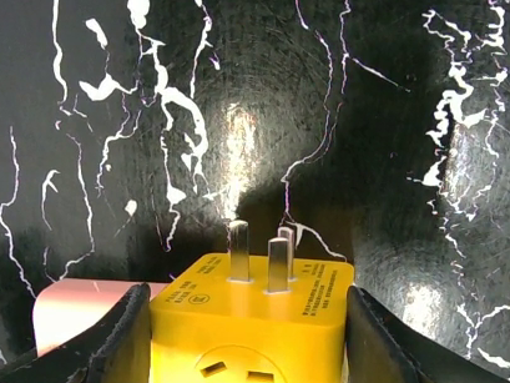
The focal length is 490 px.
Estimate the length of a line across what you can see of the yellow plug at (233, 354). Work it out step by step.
Physical size ≈ 3.8 cm
Opposite edges: (153, 346), (345, 367)
Size in the image = √((345 − 153)² + (367 − 346)²) = 193 px
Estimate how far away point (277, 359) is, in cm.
13.4
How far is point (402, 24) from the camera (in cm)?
15.7
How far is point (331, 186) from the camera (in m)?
0.180
